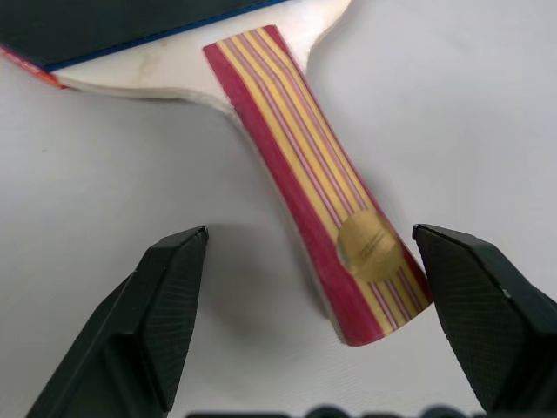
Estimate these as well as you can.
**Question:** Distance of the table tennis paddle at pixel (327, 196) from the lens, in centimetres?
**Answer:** It's about 9.7 centimetres away.

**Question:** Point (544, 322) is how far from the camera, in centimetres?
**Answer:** That's 5.9 centimetres.

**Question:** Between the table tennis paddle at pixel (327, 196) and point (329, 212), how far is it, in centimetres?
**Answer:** My estimate is 0.5 centimetres.

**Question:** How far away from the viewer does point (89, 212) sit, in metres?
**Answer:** 0.103 metres.

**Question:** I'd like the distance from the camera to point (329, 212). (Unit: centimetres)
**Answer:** Roughly 9.8 centimetres.

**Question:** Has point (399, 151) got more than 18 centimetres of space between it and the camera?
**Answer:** no

